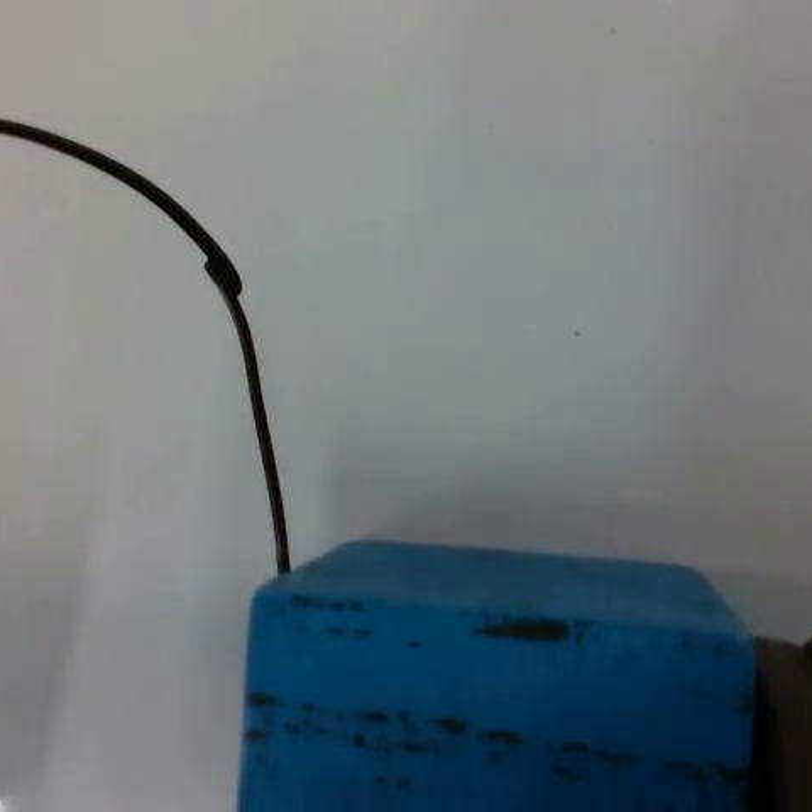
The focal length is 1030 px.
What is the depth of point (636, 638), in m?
0.10
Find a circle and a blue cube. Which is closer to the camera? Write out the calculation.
Circle: at (241, 322), depth ≈ 16.3 cm
Blue cube: at (496, 694), depth ≈ 10.4 cm
Depths: 10.4 < 16.3
Answer: blue cube
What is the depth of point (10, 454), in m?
0.17
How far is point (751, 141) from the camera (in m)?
0.15
